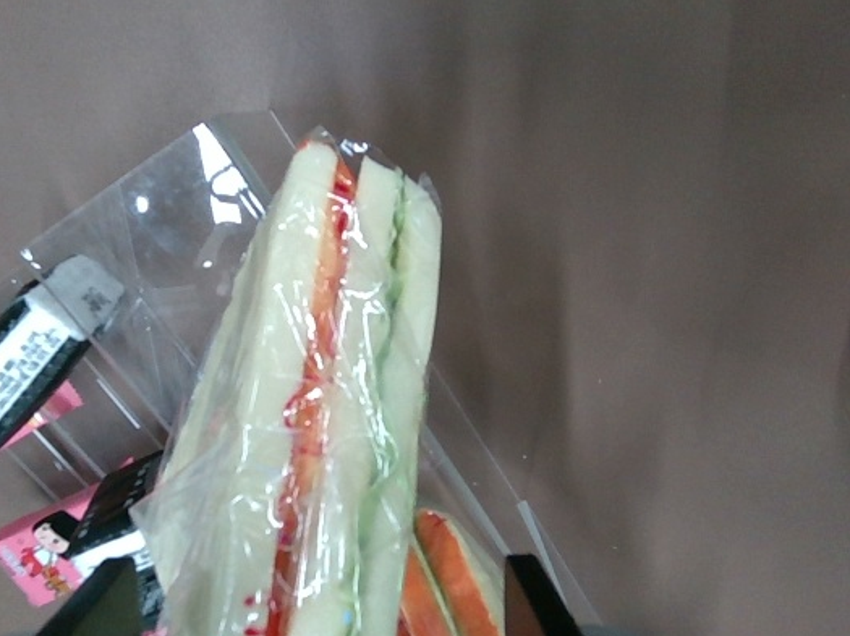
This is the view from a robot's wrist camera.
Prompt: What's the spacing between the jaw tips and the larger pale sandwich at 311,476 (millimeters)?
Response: about 29 mm

